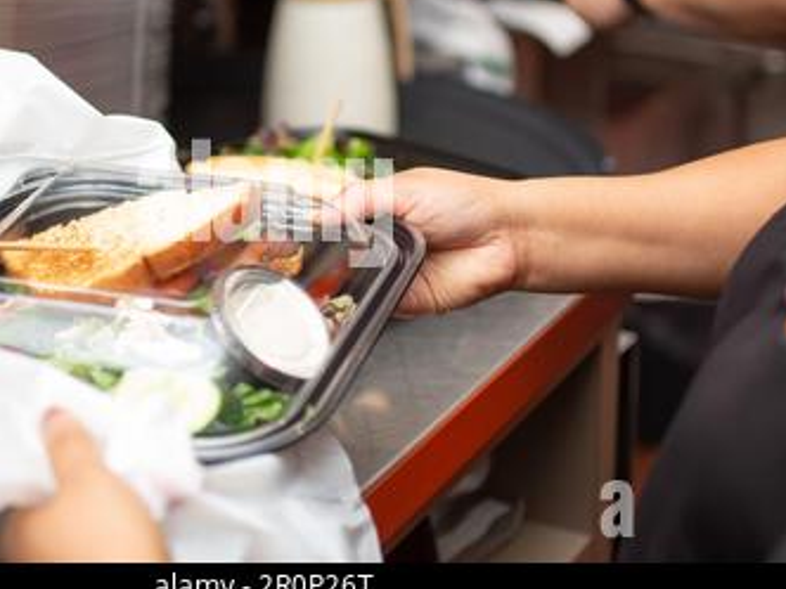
<question>how long is the plastic lid at <271, 327>
No need to be exact. Use a full sentence.</question>
<answer>Physically, the plastic lid at <271, 327> is about 6 centimeters in length.</answer>
<question>For this image, determine the depth of the slice of toast at <138, 240>. No need to be exact. Use a full sentence.</question>
<answer>Along the camera's viewing axis, the slice of toast at <138, 240> is 123 centimeters out.</answer>
<question>What distance is the plastic lid at <271, 327> from the camera at? No need to be exact. Use a full sentence.</question>
<answer>The plastic lid at <271, 327> lies at roughly 119 centimeters from the camera.</answer>
